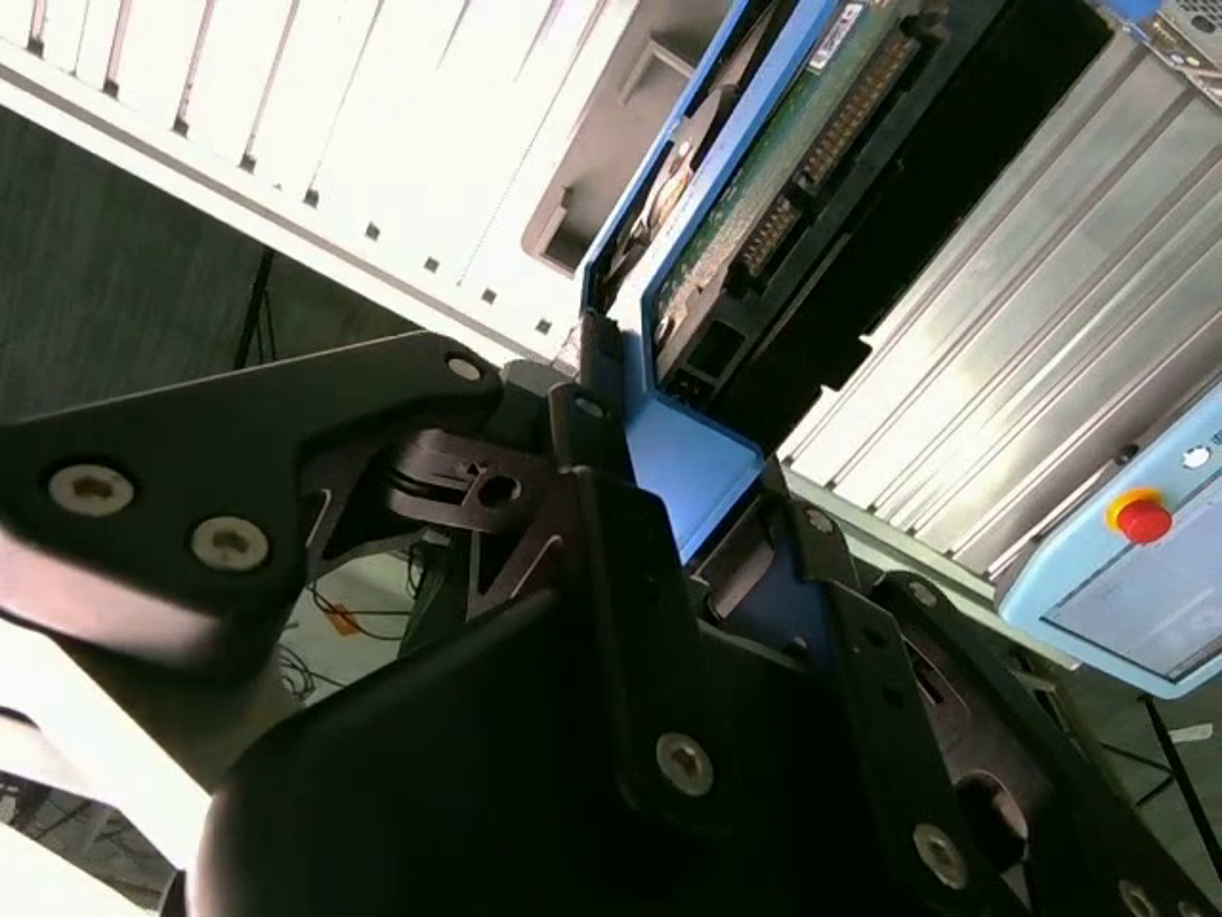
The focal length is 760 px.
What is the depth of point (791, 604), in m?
0.109
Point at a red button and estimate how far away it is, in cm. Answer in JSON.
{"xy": [1142, 520], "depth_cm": 48.6}
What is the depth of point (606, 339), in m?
0.153
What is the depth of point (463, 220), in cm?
45.4
